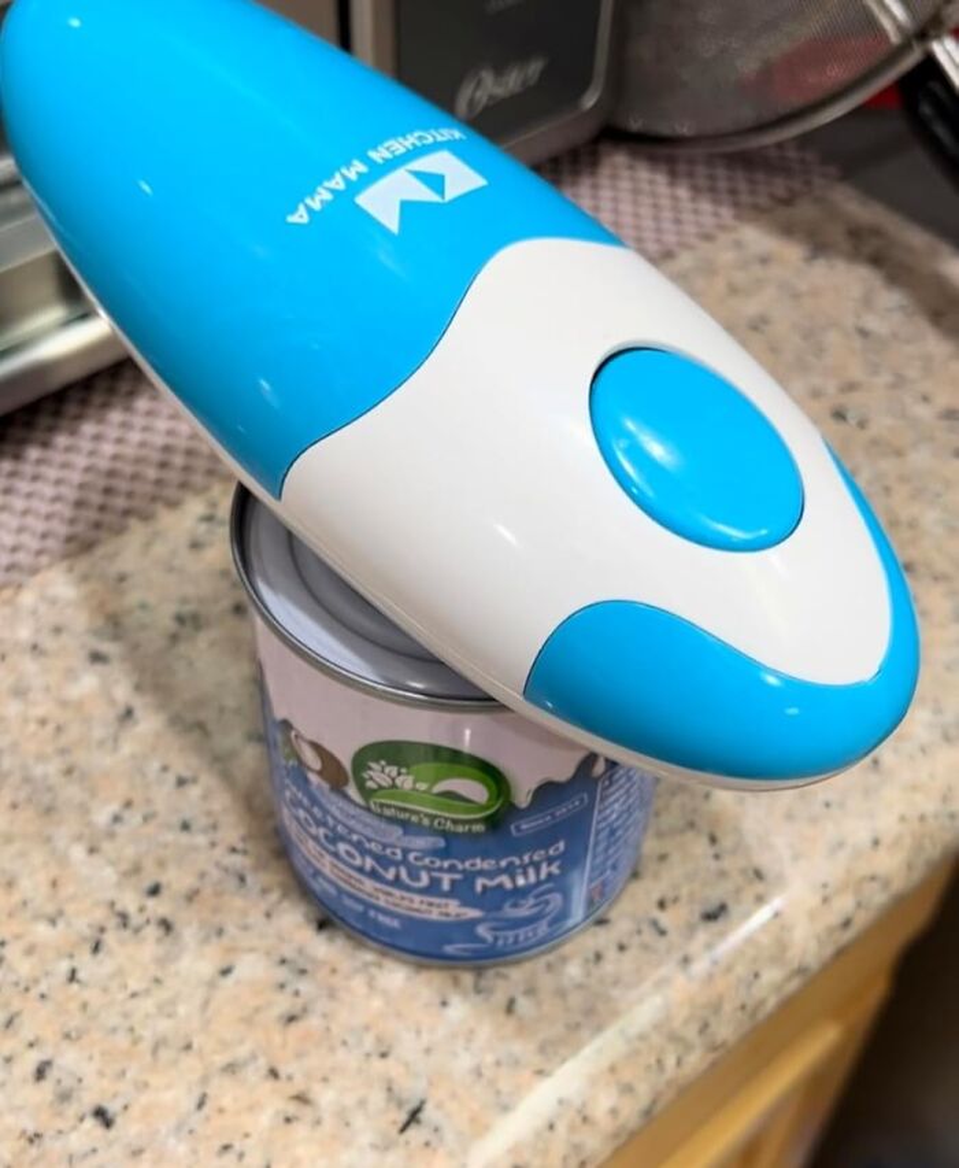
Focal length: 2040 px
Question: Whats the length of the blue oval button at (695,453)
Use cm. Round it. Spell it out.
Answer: four centimetres

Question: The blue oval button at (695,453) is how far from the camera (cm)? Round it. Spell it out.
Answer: thirty-two centimetres

